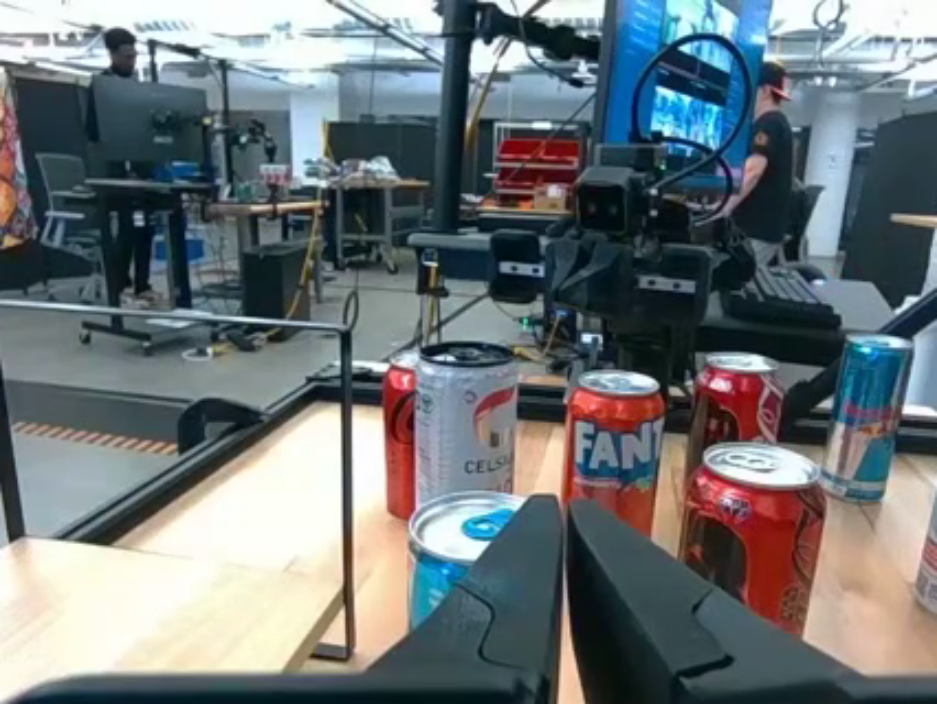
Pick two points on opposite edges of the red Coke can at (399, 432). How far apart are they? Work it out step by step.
Real size ≈ 12.1 cm
Endpoints: (398, 515), (400, 353)
Size in pixels = √((400 - 398)² + (515 - 353)²) = 162 px
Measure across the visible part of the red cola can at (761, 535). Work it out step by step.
Real size ≈ 6.1 cm
Endpoints: (686, 521), (819, 547)
Size in pixels = √((819 - 686)² + (547 - 521)²) = 136 px
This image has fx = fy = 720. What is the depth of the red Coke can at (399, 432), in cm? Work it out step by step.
Distance from the camera = focal length × real size / size in pixels = 720 × 12.1 / 162 = 53.8 cm
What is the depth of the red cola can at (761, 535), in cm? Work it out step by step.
Distance from the camera = focal length × real size / size in pixels = 720 × 6.1 / 136 = 32.3 cm
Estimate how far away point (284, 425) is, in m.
0.716
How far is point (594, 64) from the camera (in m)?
1.265
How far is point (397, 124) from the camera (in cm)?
513.4
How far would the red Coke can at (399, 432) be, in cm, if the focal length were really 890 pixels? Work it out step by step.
Distance from the camera = focal length × real size / size in pixels = 890 × 12.1 / 162 = 66.5 cm
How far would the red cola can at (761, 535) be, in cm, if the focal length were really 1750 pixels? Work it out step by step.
Distance from the camera = focal length × real size / size in pixels = 1750 × 6.1 / 136 = 78.5 cm
